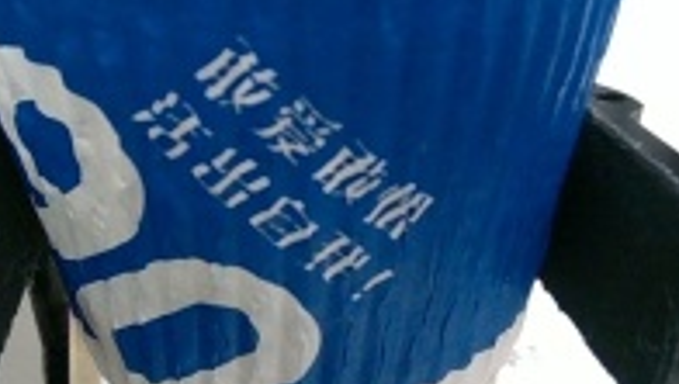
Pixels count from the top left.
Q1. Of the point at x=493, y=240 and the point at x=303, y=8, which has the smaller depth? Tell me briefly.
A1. The point at x=303, y=8 is closest.

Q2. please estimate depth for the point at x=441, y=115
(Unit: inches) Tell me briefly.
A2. The point at x=441, y=115 sits about 3.0 inches away.

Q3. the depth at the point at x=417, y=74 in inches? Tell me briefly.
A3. About 2.8 inches.

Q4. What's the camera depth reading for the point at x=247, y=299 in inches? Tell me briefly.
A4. The point at x=247, y=299 sits about 3.4 inches away.

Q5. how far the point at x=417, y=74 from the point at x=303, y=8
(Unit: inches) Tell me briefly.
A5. Approximately 0.5 inches.

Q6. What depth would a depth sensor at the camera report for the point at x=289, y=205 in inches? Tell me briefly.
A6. The depth is 3.1 inches.

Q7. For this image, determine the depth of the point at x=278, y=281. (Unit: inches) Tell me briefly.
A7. Depth: 3.4 inches.

